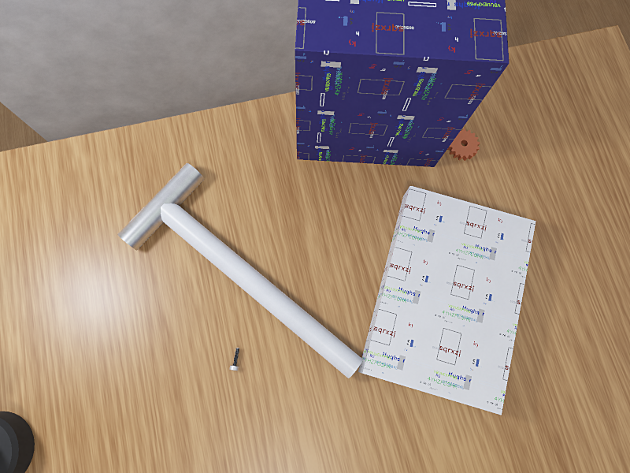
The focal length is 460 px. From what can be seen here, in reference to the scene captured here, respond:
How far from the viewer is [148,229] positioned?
0.510m

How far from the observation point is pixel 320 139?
501 mm

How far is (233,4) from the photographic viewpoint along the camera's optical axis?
83.5cm

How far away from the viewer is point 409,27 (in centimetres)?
36.3

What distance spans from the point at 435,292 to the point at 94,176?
16.16 inches

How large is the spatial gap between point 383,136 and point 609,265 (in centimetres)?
30.7

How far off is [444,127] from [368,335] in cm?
22.9

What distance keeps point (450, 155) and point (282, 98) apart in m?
0.218

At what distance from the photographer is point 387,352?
471 millimetres

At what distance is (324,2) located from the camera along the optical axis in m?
0.366

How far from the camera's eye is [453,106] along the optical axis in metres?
0.423

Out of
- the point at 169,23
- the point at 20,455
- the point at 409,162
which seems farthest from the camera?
the point at 169,23

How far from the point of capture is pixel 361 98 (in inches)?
16.43

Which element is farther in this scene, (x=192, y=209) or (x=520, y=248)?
(x=192, y=209)

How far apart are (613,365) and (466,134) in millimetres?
306

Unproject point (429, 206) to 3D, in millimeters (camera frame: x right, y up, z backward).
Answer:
(126, 32, -510)

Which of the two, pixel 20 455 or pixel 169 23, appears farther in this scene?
pixel 169 23

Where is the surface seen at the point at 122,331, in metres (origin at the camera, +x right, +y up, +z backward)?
(-0.208, -0.103, -0.503)

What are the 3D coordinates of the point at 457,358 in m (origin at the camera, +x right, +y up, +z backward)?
(0.145, -0.124, -0.472)

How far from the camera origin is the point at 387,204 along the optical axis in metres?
0.547

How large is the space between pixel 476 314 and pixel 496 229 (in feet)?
0.316

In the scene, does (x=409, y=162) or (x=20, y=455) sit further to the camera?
(x=409, y=162)

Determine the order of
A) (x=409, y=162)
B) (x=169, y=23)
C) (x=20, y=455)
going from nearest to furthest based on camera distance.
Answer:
(x=20, y=455)
(x=409, y=162)
(x=169, y=23)
